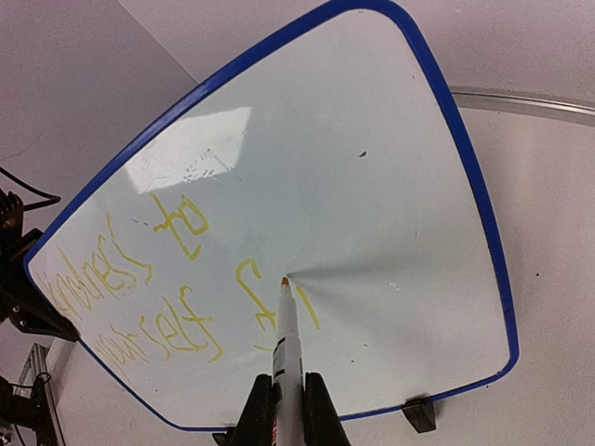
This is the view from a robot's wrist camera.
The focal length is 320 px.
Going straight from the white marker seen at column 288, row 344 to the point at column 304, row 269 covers 4.4 cm.
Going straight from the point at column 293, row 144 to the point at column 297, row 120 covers 1.0 cm.
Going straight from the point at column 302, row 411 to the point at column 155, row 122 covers 12.1 cm.
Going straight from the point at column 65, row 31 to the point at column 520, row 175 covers 78.5 cm.
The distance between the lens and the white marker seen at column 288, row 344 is 10.5 cm.
